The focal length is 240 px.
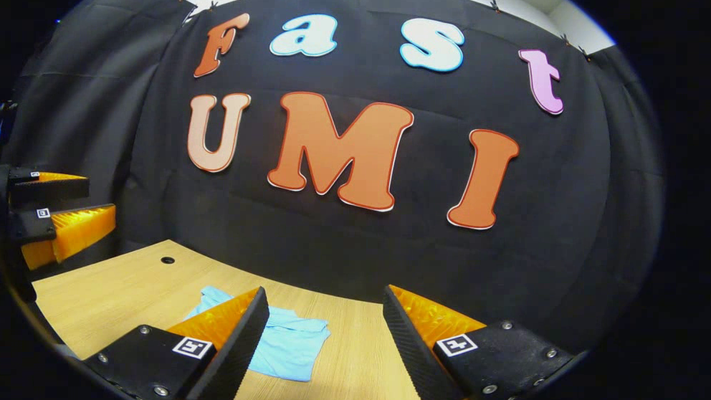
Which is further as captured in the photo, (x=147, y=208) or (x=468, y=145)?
(x=147, y=208)

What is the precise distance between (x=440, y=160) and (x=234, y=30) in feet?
2.906

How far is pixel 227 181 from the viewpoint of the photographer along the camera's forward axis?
62.3cm

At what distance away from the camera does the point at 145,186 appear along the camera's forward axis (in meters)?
0.594

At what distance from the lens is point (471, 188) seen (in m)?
0.553

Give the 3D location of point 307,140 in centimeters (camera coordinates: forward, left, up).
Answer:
(57.1, 12.3, 17.5)

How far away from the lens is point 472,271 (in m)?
0.603

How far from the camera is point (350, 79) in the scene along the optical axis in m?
0.542

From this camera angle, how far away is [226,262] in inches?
27.14

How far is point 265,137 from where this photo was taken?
58.3cm

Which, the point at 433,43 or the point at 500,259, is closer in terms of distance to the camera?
the point at 433,43

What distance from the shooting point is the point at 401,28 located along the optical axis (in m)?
0.499

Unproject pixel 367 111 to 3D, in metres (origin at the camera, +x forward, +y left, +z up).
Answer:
(0.547, -0.036, 0.254)

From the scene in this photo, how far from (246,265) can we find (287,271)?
0.154 metres

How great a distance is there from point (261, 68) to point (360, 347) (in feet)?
3.048

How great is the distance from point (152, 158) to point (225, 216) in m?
0.401

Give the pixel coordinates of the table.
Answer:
(357,371)
